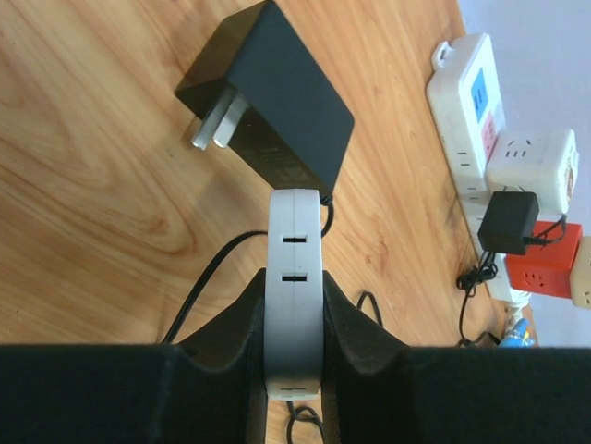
Query: Gripper needs clearance from the white adapter @ (x=533, y=166). Right or left?
Result: left
Query: Sideways direction to move the gripper toward the black power adapter @ (x=259, y=92)?
Result: left
Query: Which side of the image would the black power adapter @ (x=259, y=92) move toward on its way to the black plug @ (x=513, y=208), the left or the right?
Result: right
Query: How should the gripper move laterally to line up with the white power strip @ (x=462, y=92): to the right or to the left?
Result: right
Query: is the white power strip down or up from the black plug in the photo? one word answer
Result: up
Query: Tell me whether the white adapter @ (x=533, y=166) has to head closer to the camera or farther from the camera to reach the black power adapter @ (x=259, y=92).
Result: closer
